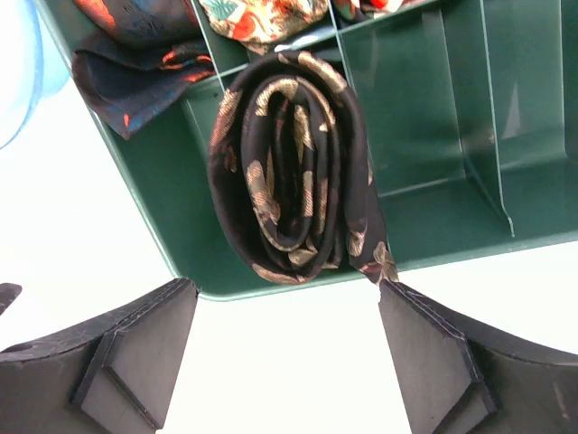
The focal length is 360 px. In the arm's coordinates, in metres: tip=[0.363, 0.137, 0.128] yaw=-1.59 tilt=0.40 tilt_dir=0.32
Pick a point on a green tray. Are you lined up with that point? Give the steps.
Green tray: pixel (464, 85)
Spot straight below the gripper: (280, 260)
Gap right in the picture ≈ 0.088 m
Gap up in the picture ≈ 0.060 m
Picture right, in the arm's axes = (cos(yaw), sin(yaw)) = (cos(-1.59), sin(-1.59)) = (-0.019, -1.000)
Picture up, in the arm's axes = (-sin(yaw), cos(yaw)) = (1.000, -0.019)
Move = gap right · picture right + gap up · picture up = 0.088 · (-0.019, -1.000) + 0.060 · (1.000, -0.019) = (0.058, -0.089) m
New position = tip + move = (0.363, 0.137) + (0.058, -0.089) = (0.421, 0.048) m
Length of the move = √(0.058² + (-0.089)²) = 0.106 m
Lined up (within 0.02 m)? 0.106 ≥ 0.02, so no
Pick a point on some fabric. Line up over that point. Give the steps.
Fabric: pixel (292, 183)
Spot straight below the gripper: (280, 260)
Gap right in the picture ≈ 0.003 m
Gap up in the picture ≈ 0.028 m
Picture right, in the arm's axes = (cos(yaw), sin(yaw)) = (cos(-1.59), sin(-1.59)) = (-0.019, -1.000)
Picture up, in the arm's axes = (-sin(yaw), cos(yaw)) = (1.000, -0.019)
Move = gap right · picture right + gap up · picture up = 0.003 · (-0.019, -1.000) + 0.028 · (1.000, -0.019) = (0.028, -0.004) m
New position = tip + move = (0.363, 0.137) + (0.028, -0.004) = (0.391, 0.133) m
Length of the move = √(0.028² + (-0.004)²) = 0.028 m
Lined up before moving (within 0.02 m)? 0.028 ≥ 0.02, so no
